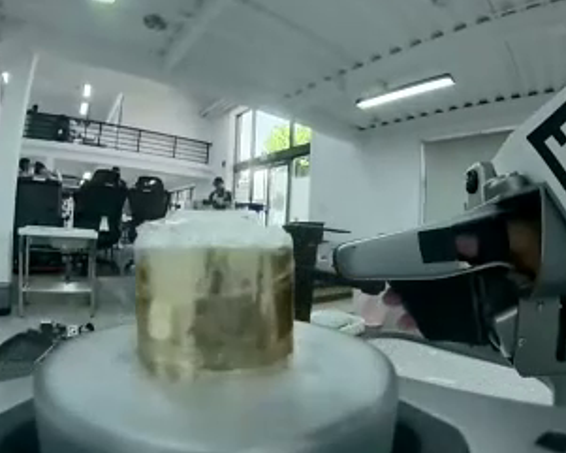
From the camera, how far is pixel column 8, row 281?
A) 12.6 ft
B) 6.5 ft
C) 24.6 ft

B

From the camera, how far is pixel column 251, row 8?
A) 7.9 ft
B) 3.8 ft
C) 1.8 ft
D) 16.4 ft

A

From the camera, how far is pixel column 194, row 32?
A) 16.0 ft
B) 11.3 ft
C) 22.7 ft
D) 8.0 ft

D

From the camera, how far is pixel column 23, row 250?
A) 6.8 ft
B) 14.4 ft

A

From the camera, how far is pixel column 273, row 34?
A) 4.5 ft
B) 9.3 ft

B

From the camera, how far is pixel column 247, row 185?
A) 37.4 ft
B) 23.4 ft

B

How far is pixel column 448, row 68 from me, looking through this camera?
A) 5.3 ft
B) 10.7 ft

B

Tell me how far it is between pixel column 247, row 185 and pixel column 23, row 250.
A) 4.9 ft
B) 34.4 ft
C) 17.9 ft
D) 9.4 ft

C

